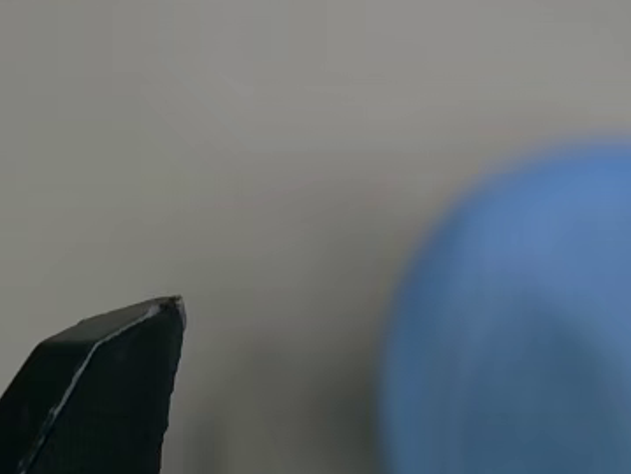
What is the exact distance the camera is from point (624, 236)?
20.3 cm

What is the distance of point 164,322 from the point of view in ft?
0.316

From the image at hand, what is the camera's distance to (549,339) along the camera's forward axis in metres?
0.166

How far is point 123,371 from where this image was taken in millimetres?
81

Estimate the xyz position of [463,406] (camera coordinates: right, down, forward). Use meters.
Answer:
(0.032, 0.037, 0.147)

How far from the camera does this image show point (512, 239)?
183mm

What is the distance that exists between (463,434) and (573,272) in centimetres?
6.7

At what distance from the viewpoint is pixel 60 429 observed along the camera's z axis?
0.067 meters

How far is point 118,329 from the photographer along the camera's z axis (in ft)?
0.271

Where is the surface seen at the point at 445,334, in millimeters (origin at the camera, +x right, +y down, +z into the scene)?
(30, 22, 158)

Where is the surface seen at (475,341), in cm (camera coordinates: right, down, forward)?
(3.8, 2.5, 16.0)

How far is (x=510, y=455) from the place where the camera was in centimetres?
14.0

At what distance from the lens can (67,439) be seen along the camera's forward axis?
0.222ft

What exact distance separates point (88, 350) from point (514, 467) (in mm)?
97
